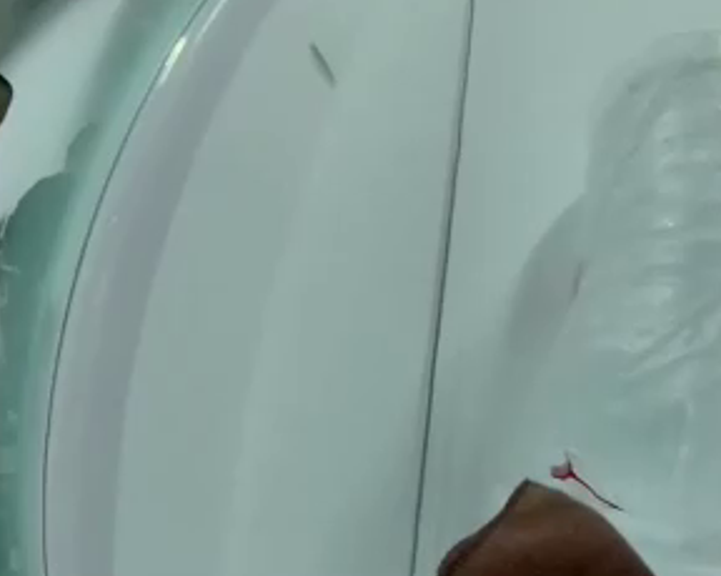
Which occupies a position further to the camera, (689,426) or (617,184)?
(617,184)

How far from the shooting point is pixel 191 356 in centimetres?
47.2

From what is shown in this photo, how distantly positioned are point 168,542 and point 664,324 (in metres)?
0.610

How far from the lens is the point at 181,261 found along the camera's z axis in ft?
1.495

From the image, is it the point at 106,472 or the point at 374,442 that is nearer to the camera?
the point at 106,472

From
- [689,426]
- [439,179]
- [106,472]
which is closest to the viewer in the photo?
[689,426]

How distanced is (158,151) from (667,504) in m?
0.573

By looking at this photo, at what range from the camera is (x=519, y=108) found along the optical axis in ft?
1.804

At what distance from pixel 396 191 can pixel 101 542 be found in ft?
1.967

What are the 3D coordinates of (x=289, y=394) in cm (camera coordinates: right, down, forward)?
(-10.6, 14.9, 53.3)

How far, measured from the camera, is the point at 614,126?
0.315 metres

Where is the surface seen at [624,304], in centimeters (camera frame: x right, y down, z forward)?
(18.8, 0.2, 23.6)

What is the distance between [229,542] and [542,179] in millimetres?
718

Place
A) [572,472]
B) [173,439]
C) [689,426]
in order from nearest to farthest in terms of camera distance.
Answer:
1. [689,426]
2. [572,472]
3. [173,439]

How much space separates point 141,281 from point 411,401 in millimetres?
350

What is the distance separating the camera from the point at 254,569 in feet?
1.555

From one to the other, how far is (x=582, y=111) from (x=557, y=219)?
0.195 metres

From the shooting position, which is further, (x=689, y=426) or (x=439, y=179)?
(x=439, y=179)

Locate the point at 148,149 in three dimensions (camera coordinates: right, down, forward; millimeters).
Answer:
(-227, -158, 407)

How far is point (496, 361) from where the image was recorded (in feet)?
1.440

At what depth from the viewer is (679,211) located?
222 mm

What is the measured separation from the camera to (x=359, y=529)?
43.8cm

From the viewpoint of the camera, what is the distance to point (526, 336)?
43.4 centimetres
